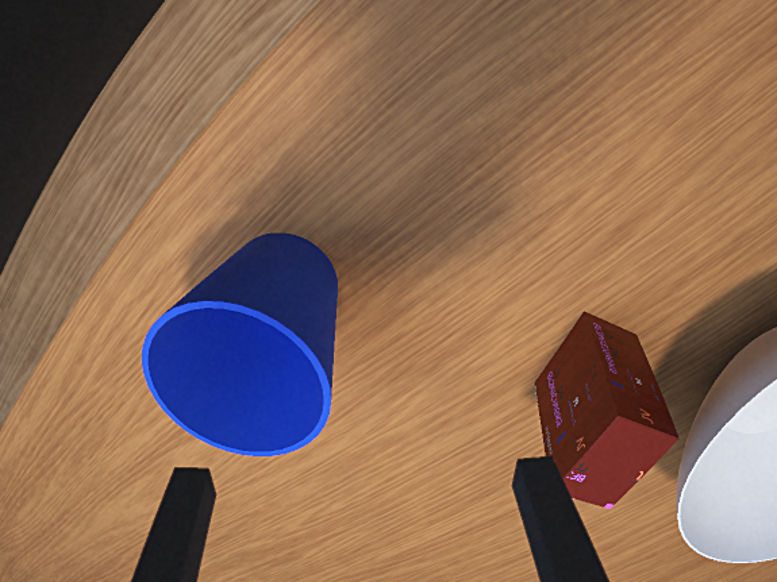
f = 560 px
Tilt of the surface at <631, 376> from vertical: 0°
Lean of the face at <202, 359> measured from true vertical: 8°
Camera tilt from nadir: 31°
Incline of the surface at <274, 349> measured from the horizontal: 82°
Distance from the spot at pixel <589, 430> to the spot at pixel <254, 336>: 18cm
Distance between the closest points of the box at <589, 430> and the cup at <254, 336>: 11cm
